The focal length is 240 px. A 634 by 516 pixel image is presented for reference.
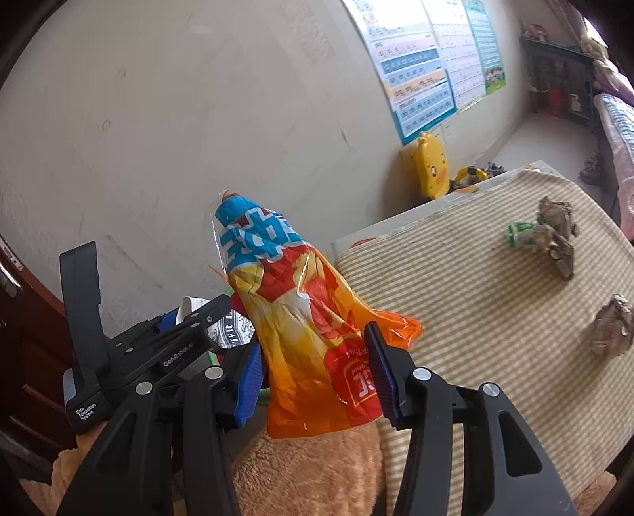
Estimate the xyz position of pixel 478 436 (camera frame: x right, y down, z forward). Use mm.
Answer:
(49, 51, 48)

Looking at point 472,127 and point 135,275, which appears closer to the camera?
point 135,275

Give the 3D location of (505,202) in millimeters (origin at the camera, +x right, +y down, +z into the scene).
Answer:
(331, -115, 324)

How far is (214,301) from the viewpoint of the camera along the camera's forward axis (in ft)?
0.666

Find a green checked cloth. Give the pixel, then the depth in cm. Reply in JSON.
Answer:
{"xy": [476, 301], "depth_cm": 26.1}

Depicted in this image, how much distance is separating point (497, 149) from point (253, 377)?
1594 mm

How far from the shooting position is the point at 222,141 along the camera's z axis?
42.8 centimetres

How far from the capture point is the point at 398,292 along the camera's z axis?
12.75 inches

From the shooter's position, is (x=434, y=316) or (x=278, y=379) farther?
(x=434, y=316)

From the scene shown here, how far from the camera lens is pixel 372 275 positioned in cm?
36.0

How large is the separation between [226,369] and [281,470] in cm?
17.8

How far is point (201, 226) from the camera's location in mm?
495

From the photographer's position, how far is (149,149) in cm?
35.2

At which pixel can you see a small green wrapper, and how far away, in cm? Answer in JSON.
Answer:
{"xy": [519, 232], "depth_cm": 26.0}

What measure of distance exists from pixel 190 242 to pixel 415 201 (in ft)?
2.478

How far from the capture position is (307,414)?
10.2 cm

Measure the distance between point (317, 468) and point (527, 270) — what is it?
352mm

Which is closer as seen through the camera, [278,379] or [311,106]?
[278,379]

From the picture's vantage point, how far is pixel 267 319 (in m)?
0.113

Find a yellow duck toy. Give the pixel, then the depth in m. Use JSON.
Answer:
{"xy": [430, 166], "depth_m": 0.654}
